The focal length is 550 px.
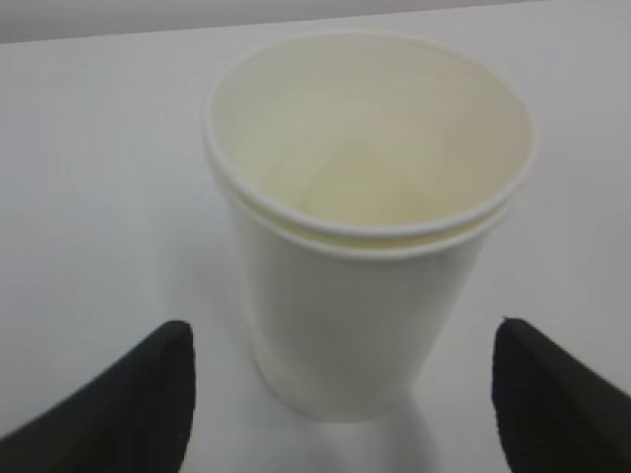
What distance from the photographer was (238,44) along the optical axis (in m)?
0.304

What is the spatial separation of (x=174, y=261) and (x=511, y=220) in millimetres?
129

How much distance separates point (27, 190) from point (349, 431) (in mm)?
148

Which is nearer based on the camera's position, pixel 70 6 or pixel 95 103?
pixel 95 103

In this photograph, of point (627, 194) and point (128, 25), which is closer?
point (627, 194)

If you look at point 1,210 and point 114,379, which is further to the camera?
point 1,210

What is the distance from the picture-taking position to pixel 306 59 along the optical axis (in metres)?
0.130

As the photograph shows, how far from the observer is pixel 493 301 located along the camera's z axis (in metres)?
0.188

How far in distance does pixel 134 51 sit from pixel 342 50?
7.63 inches

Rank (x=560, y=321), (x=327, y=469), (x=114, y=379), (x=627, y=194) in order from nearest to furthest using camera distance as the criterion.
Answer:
(x=114, y=379), (x=327, y=469), (x=560, y=321), (x=627, y=194)

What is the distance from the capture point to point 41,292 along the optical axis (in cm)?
18.0

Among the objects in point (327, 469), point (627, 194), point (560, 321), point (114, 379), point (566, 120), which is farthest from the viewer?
point (566, 120)

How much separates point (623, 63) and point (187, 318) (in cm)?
29.3

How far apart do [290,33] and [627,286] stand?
0.724ft

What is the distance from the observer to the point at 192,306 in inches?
7.05

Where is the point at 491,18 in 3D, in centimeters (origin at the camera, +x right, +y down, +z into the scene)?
(11.4, -14.1, 35.4)

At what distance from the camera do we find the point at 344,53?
0.133 m

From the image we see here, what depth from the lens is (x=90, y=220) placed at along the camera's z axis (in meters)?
0.203

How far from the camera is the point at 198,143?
0.239 meters

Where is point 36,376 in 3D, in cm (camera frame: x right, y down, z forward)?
(-7.7, 3.9, 16.0)

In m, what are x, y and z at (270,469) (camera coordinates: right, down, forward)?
(-0.011, 0.059, 0.145)

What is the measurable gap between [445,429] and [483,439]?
0.034ft

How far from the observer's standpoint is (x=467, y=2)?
386mm
